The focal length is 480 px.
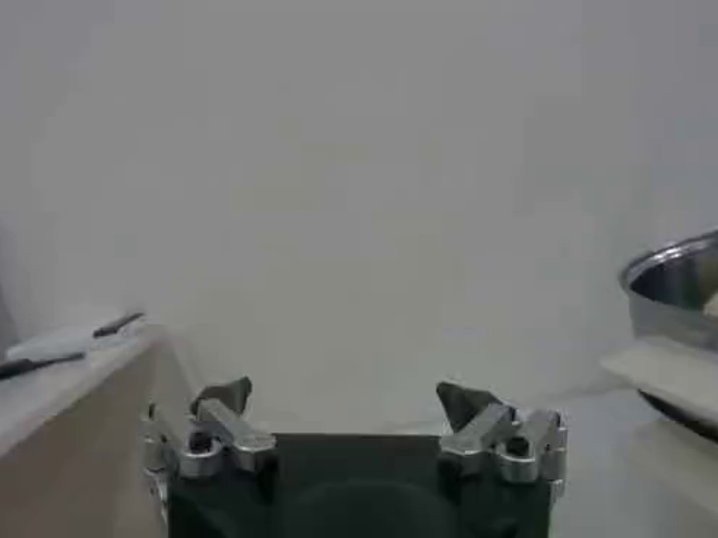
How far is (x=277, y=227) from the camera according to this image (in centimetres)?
63.1

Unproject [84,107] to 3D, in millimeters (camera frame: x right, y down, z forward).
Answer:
(-366, -216, 613)

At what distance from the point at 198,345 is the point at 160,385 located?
0.086 metres

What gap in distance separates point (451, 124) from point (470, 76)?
5.9cm

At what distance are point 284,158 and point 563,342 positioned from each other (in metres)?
0.431

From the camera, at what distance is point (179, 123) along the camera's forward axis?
24.12 inches

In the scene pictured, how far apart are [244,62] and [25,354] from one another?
46.5 centimetres

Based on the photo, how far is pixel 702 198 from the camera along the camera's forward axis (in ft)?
1.973

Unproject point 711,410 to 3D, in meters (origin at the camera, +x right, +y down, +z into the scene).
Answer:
(0.158, 0.064, 0.229)

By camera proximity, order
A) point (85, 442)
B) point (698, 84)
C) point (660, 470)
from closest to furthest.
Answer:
1. point (660, 470)
2. point (698, 84)
3. point (85, 442)

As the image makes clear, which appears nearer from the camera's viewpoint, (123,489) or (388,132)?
(388,132)

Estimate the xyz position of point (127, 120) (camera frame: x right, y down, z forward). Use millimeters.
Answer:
(-306, -197, 614)

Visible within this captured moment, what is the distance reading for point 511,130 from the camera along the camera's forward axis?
1.962ft

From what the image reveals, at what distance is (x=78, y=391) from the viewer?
1.520 feet

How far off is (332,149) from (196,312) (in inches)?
11.36

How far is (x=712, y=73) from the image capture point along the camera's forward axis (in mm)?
576

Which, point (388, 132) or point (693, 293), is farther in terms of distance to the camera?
point (388, 132)

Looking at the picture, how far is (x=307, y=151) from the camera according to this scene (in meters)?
0.613

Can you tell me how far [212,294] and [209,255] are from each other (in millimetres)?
55

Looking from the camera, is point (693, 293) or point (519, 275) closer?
point (693, 293)

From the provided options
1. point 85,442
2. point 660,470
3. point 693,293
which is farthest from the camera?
point 85,442

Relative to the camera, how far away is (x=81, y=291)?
2.146ft

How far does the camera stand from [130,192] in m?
0.630
